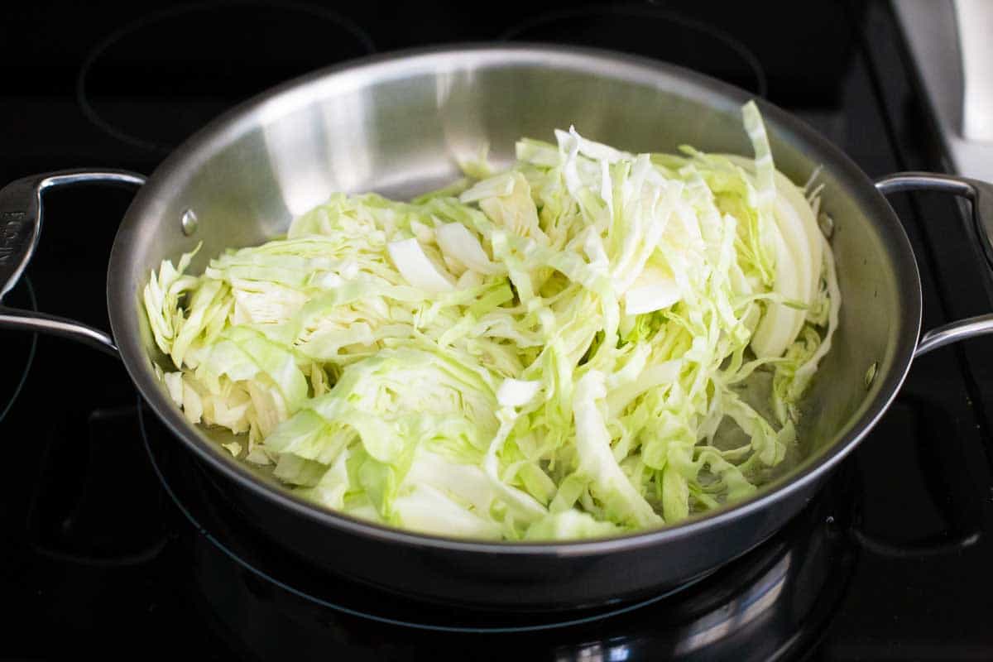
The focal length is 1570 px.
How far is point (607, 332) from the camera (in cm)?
52.1
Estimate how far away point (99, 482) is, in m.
0.527
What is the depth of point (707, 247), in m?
0.550
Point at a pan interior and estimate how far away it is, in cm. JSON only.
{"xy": [496, 112], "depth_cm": 62.7}
